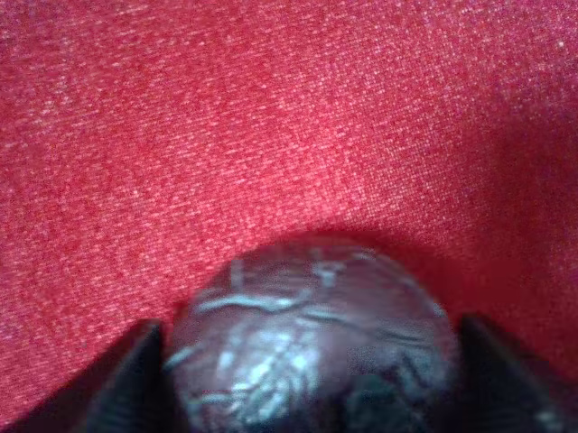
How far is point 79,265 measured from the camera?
0.136 m

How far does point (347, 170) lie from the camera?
0.461 ft

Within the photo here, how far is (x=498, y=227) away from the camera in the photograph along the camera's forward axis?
14.5 centimetres

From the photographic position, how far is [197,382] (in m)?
0.088

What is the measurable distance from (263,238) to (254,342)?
54 mm

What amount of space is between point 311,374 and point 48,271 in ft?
0.267

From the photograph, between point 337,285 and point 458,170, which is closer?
point 337,285

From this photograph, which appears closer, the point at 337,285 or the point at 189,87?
the point at 337,285

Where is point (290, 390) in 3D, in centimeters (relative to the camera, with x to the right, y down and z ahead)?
(0.0, 2.7, 8.4)

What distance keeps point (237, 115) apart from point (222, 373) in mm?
71

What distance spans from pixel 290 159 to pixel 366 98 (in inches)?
0.97

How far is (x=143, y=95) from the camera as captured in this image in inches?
5.32

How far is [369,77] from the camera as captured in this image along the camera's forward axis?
140 millimetres

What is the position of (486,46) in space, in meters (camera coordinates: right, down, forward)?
(0.051, -0.043, 0.142)

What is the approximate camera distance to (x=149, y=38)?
5.30 inches

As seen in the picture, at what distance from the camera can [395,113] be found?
0.141 meters

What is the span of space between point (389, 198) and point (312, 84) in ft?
0.116

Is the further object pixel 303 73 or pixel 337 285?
pixel 303 73

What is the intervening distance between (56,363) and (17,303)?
17mm

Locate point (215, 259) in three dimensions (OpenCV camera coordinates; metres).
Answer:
(-0.018, 0.011, 0.139)

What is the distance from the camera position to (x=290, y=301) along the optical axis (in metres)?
0.090
